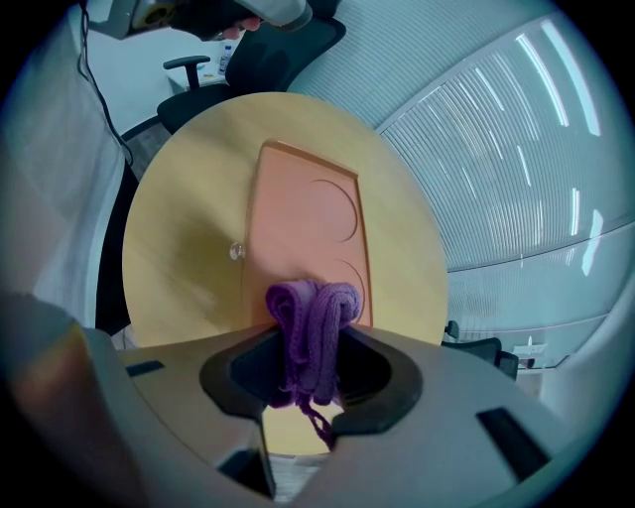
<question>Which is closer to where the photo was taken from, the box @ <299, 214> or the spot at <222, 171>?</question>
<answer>the box @ <299, 214></answer>
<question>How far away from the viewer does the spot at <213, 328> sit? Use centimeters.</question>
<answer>14.3cm</answer>
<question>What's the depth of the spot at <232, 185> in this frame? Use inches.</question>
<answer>7.4in</answer>
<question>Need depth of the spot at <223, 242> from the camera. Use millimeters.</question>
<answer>171mm</answer>
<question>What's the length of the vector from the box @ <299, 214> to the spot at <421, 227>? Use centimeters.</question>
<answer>54.1cm</answer>
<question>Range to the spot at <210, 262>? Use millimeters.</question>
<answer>158mm</answer>
